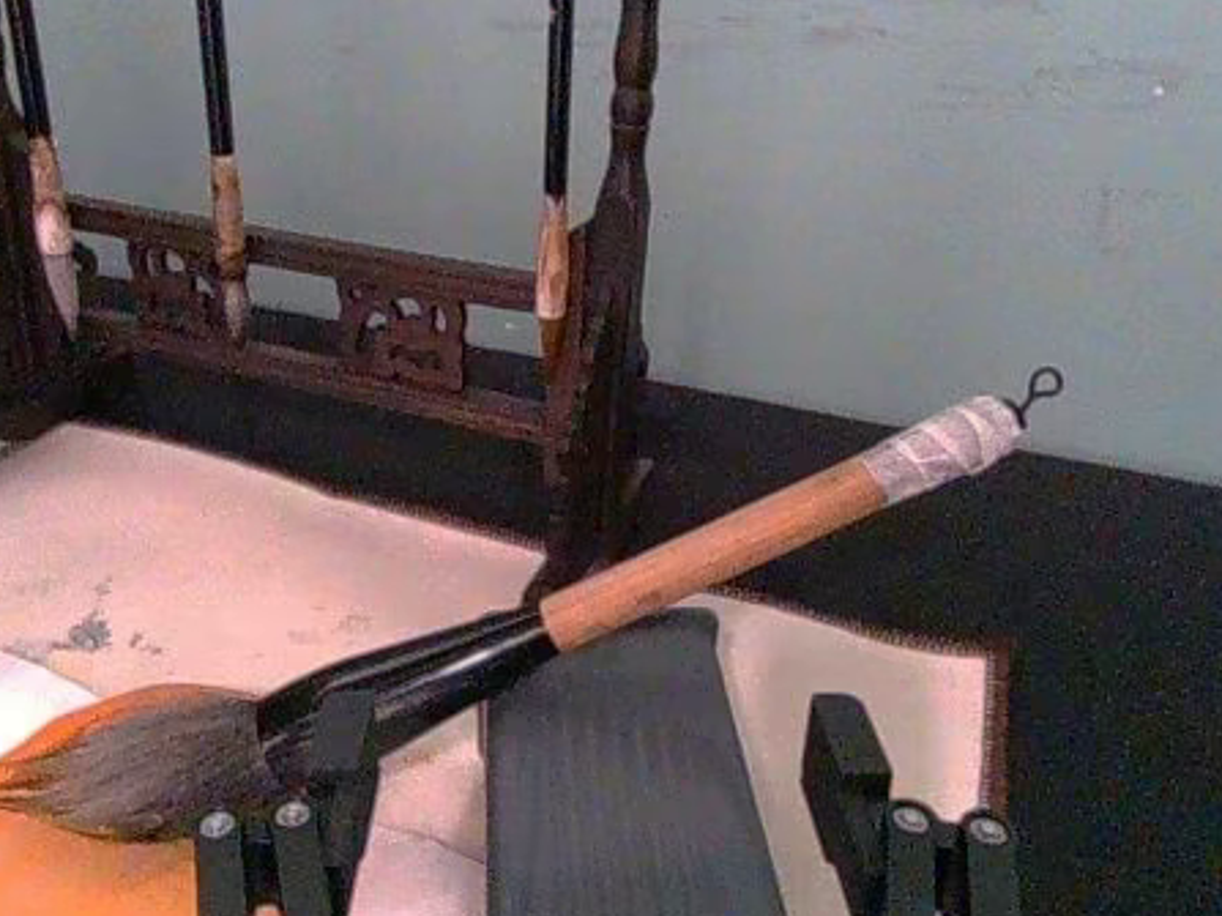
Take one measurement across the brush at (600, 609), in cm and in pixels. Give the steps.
Physical size ≈ 23.0 cm
Edges: (43, 819), (993, 463)
Apparent size = √((993 - 43)² + (819 - 463)²) = 1015 px
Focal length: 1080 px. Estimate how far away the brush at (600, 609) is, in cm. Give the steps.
Depth = focal length × physical size / apparent size = 1080 × 23.0 / 1015 = 24.5 cm
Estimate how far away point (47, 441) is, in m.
0.455
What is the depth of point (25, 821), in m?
0.254
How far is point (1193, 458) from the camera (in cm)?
44.7
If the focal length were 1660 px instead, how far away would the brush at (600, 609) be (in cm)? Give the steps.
Depth = focal length × physical size / apparent size = 1660 × 23.0 / 1015 = 37.6 cm
